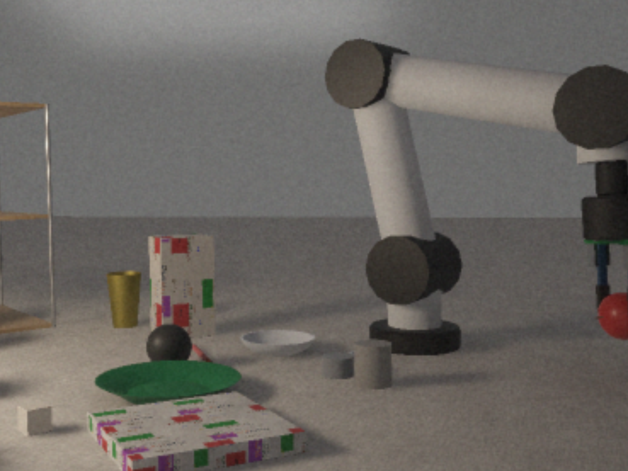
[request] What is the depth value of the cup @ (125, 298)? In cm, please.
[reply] 142.0
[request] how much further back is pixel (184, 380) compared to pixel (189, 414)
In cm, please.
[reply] 20.7
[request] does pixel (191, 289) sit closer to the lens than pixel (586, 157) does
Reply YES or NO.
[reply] NO
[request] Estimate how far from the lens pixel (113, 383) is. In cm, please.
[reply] 98.7
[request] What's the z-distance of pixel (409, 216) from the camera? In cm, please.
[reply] 124.3
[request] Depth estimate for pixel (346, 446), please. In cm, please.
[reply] 80.6
